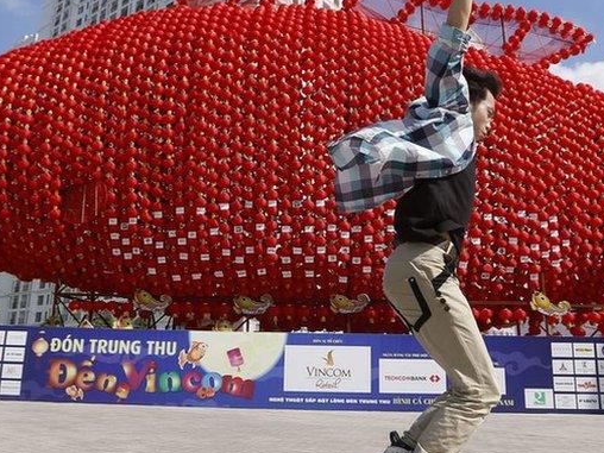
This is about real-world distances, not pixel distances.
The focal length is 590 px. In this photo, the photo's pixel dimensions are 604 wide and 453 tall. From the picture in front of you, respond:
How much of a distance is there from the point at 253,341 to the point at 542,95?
7.28 m

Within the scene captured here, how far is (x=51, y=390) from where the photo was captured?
11055 mm

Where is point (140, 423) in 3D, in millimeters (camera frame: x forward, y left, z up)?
(7631, 1921, -2415)

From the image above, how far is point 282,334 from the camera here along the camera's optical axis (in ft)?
35.0

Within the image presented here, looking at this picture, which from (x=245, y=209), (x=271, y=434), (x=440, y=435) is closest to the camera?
(x=440, y=435)

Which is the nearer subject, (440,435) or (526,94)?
(440,435)

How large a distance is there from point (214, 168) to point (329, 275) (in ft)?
8.98

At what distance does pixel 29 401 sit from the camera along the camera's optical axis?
35.9 ft

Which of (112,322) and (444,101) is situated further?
(112,322)

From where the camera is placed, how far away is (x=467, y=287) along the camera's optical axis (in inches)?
412

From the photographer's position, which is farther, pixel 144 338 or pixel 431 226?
pixel 144 338

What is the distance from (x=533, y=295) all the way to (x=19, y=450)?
8.41 metres

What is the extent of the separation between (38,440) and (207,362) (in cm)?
492

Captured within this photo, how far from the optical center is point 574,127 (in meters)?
11.0

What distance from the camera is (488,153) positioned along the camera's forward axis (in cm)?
1061

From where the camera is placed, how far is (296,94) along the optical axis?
36.3ft

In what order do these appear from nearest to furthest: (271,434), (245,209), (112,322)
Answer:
(271,434) < (245,209) < (112,322)

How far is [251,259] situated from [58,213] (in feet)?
11.2

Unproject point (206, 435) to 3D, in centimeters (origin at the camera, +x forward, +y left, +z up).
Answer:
(644, 98, -220)

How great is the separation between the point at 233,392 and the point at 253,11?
294 inches

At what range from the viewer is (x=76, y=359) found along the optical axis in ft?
36.4

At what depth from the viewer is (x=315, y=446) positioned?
18.7 ft

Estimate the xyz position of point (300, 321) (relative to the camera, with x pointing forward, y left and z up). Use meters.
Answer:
(11.52, 0.00, -1.82)
